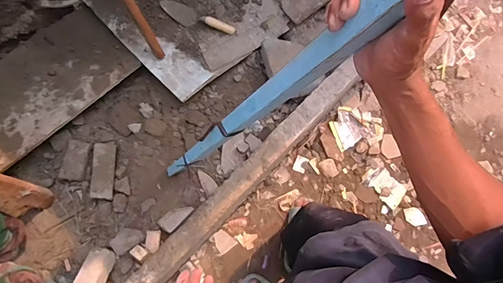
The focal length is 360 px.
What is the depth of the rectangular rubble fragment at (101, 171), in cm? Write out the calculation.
Edge pixels: (106, 142), (101, 199)
Real size: about 21.0 cm
Size in the image = sqrt((106 - 101)^2 + (199 - 142)^2) = 57 px
Depth = focal length * real size / size in the image = 360 * 21.0 / 57 = 132.6 cm
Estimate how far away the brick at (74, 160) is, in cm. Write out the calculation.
Edge pixels: (79, 140), (69, 181)
Real size: about 15.5 cm
Size in the image = sqrt((79 - 69)^2 + (181 - 140)^2) = 42 px
Depth = focal length * real size / size in the image = 360 * 15.5 / 42 = 132.9 cm
